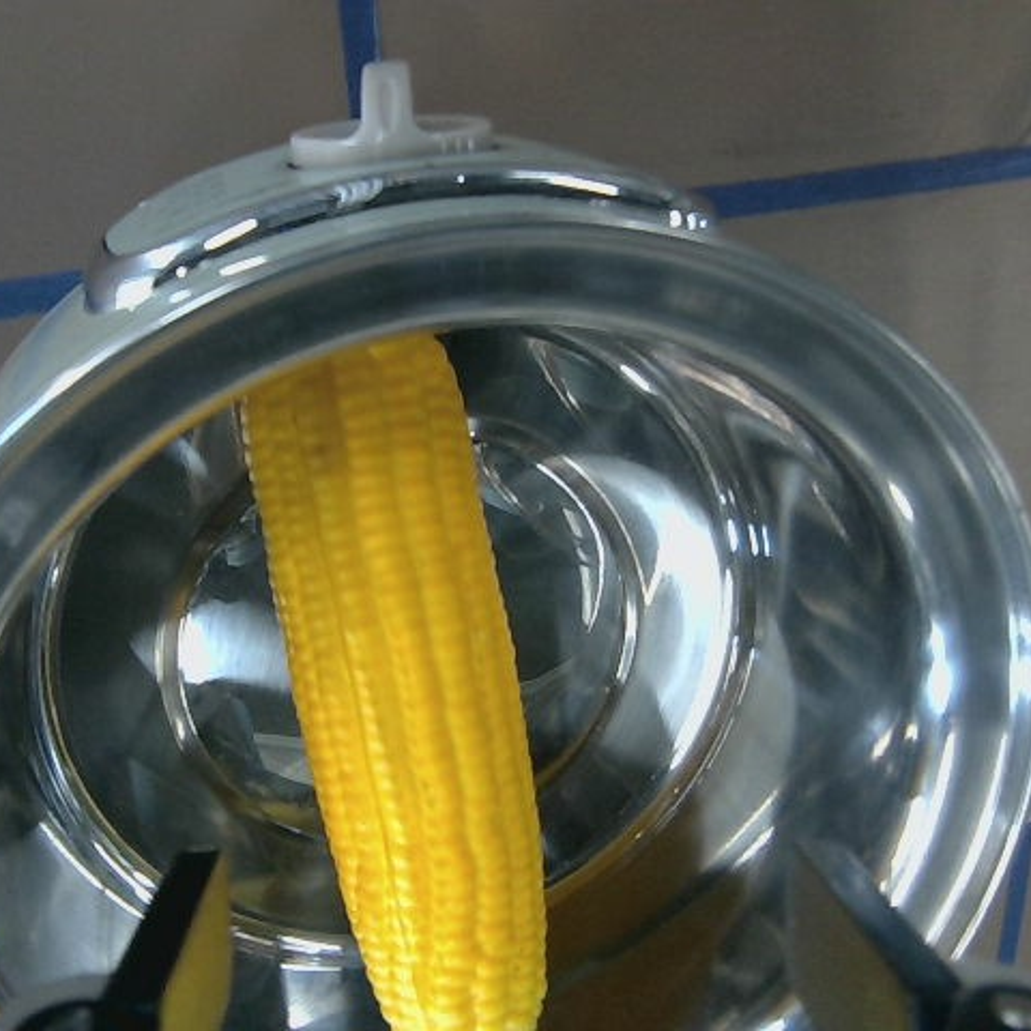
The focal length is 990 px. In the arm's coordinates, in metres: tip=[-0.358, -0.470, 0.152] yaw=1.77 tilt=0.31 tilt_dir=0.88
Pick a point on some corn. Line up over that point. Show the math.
Corn: pixel (361, 460)
Where the gripper would land: (429, 706)
Offset right in the image ~ -0.012 m
Offset up in the image ~ 0.053 m
Image right, in the arm's axes = (cos(yaw), sin(yaw)) = (cos(1.77), sin(1.77)) = (-0.198, 0.980)
Image up, in the arm's axes = (-sin(yaw), cos(yaw)) = (-0.980, -0.198)
Move = offset right * image right + offset up * image up = -0.012 * (-0.198, 0.980) + 0.053 * (-0.980, -0.198) = (-0.050, -0.022) m
New position = tip + move = (-0.358, -0.470) + (-0.050, -0.022) = (-0.408, -0.492) m
Length of the move = sqrt((-0.050)**2 + (-0.022)**2) = 0.055 m
Lined up already (within 0.02 m)? 0.055 >= 0.02, so no
